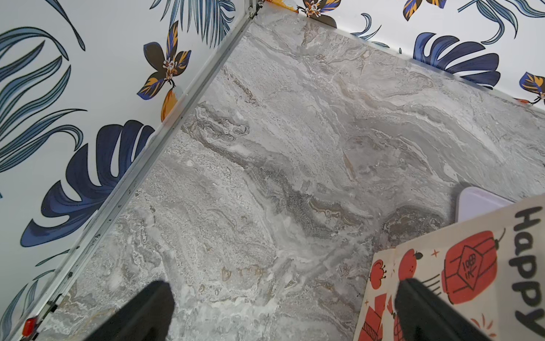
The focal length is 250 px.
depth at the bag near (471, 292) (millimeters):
169
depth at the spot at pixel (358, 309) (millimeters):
338
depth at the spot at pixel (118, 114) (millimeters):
364
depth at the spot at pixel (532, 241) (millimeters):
138
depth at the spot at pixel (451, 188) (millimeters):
407
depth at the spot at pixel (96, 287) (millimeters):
337
